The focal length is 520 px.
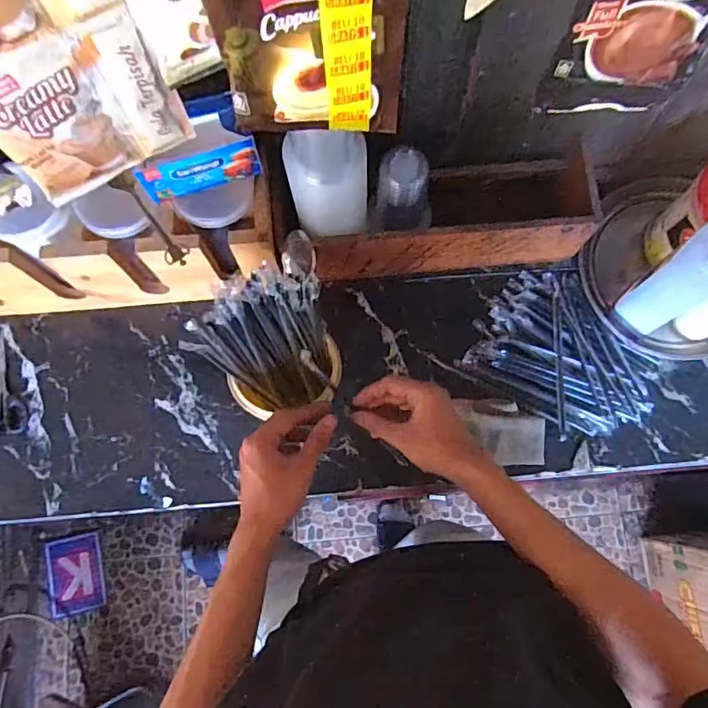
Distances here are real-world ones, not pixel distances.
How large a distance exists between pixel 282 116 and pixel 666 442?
0.67 meters

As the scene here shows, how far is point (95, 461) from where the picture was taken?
0.71 meters

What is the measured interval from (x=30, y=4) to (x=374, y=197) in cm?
46.4

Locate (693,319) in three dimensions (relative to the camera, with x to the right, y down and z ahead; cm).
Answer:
(47.7, -4.5, 70.9)

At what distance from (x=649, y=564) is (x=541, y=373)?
88.1 centimetres

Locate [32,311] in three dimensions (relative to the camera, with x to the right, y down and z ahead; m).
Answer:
(-0.453, -0.055, 0.760)

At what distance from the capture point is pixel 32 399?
729mm

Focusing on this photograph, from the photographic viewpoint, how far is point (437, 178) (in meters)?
0.76

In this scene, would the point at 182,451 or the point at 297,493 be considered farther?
the point at 182,451

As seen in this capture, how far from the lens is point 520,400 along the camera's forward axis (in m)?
0.71

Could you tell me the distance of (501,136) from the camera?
71.2 centimetres

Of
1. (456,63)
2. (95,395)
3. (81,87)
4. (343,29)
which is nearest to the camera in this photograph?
(343,29)

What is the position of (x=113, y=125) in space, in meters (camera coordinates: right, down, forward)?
(-0.155, -0.146, 0.355)

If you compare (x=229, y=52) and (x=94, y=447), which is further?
(x=94, y=447)

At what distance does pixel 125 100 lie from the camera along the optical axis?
13.50 inches

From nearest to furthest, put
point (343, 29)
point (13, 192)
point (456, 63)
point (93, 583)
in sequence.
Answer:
point (343, 29)
point (13, 192)
point (456, 63)
point (93, 583)

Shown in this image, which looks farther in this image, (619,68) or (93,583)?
(93,583)

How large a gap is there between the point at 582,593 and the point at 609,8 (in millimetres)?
409

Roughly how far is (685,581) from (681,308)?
839 millimetres

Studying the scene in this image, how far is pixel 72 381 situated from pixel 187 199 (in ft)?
1.02

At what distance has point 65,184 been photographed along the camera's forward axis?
369 millimetres

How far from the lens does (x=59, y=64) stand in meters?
0.30

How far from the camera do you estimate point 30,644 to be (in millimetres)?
1254
